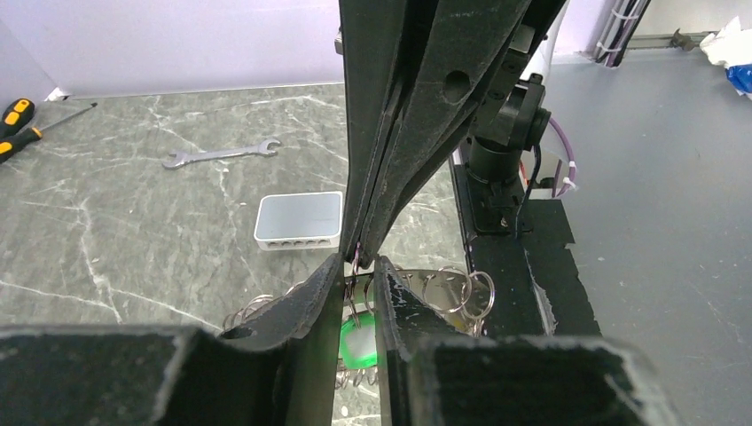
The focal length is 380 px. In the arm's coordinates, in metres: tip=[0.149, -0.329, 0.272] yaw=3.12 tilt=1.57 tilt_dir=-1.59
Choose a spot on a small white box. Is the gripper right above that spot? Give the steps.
Small white box: pixel (299, 219)
Spot straight below the gripper: (359, 260)
Error right in the image ~ -0.104 m
Error up in the image ~ 0.206 m
Image right, in the arm's axes = (cos(yaw), sin(yaw)) = (cos(3.12), sin(3.12)) = (-1.000, 0.022)
Image up, in the arm's axes = (-sin(yaw), cos(yaw)) = (-0.022, -1.000)
Move = error right * image right + error up * image up = -0.104 * (-1.000, 0.022) + 0.206 * (-0.022, -1.000) = (0.099, -0.208) m
Target = tip + move = (0.149, -0.329) + (0.099, -0.208) = (0.248, -0.537) m
Distance to move = sqrt(0.099**2 + (-0.208)**2) = 0.230 m
Lined up (within 0.02 m)? 0.230 >= 0.02, so no
